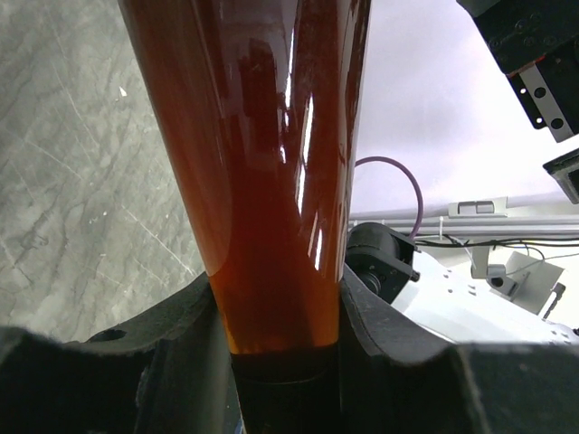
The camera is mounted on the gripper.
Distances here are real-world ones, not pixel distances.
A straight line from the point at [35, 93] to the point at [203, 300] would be 7 inches long.
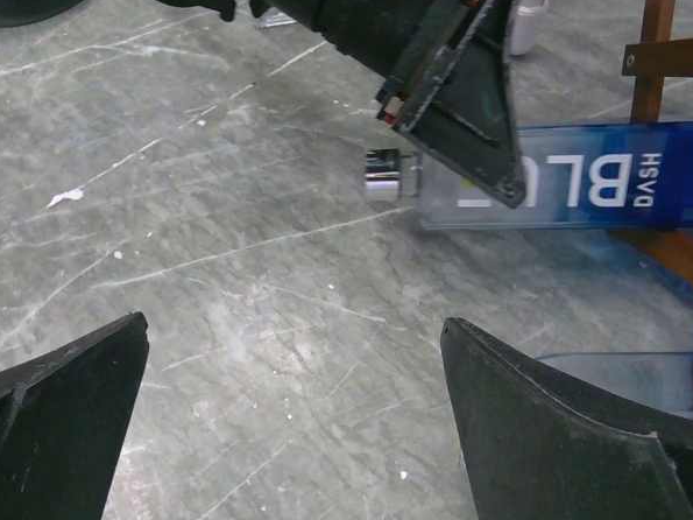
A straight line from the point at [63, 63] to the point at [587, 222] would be 20 inches long.
